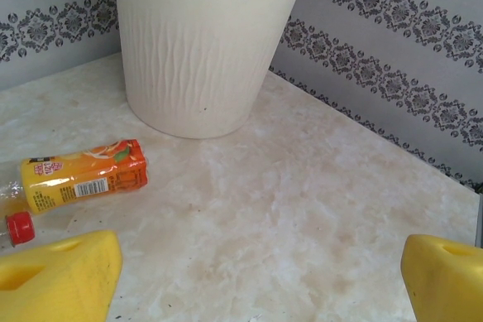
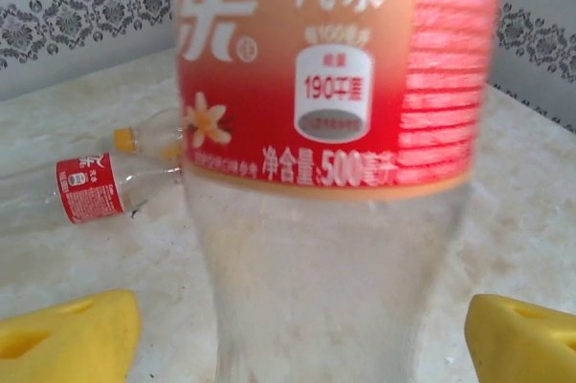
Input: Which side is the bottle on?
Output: Left.
